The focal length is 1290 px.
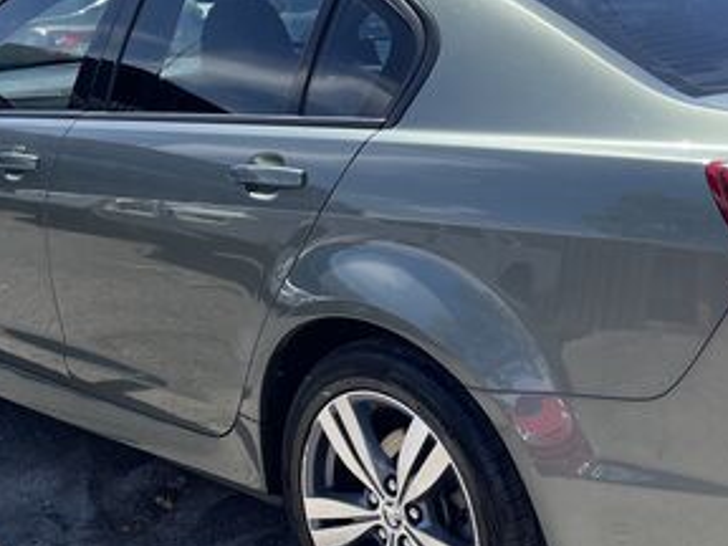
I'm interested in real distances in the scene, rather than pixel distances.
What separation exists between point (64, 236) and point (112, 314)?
0.87 feet

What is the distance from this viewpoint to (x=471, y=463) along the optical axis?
240 centimetres

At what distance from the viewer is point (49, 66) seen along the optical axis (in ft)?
12.0

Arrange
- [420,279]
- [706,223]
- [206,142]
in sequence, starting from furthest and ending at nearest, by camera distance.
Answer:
[206,142]
[420,279]
[706,223]

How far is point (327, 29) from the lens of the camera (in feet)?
9.39

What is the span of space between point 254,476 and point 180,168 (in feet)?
2.39

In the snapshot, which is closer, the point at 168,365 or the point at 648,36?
the point at 648,36

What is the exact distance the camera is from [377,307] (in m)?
2.49

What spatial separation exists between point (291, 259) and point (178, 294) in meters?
0.44

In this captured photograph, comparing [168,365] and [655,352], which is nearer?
[655,352]

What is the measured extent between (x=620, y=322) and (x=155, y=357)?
4.58 ft

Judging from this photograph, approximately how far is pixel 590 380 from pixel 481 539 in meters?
0.43

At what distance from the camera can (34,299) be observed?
11.8 feet

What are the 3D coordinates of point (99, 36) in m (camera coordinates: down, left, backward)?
(-0.62, 0.69, -3.47)

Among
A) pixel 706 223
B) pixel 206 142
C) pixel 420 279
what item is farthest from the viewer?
pixel 206 142

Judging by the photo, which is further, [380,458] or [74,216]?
[74,216]

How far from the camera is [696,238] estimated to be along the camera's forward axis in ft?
6.74

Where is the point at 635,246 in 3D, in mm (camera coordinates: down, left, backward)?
(-45, -455, -2120)

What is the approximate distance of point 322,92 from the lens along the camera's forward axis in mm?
2800

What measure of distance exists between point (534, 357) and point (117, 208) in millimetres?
1326

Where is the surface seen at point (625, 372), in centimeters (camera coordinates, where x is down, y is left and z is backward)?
(17, -44, -215)

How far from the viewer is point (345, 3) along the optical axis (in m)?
2.83

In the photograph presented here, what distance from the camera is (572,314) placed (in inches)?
86.7
